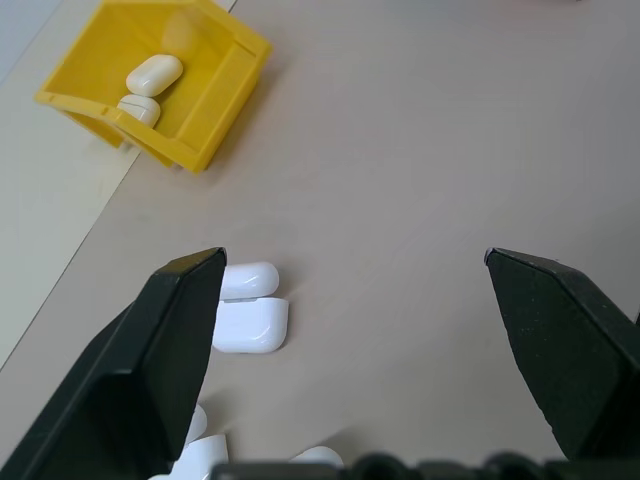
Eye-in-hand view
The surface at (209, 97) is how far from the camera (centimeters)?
Approximately 28.1cm

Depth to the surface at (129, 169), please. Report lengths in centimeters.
Approximately 34.7cm

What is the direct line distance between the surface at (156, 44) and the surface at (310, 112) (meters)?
Approximately 0.180m

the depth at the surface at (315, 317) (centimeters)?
Approximately 22.3cm

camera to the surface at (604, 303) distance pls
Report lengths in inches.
Approximately 2.8in

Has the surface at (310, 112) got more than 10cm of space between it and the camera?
Yes

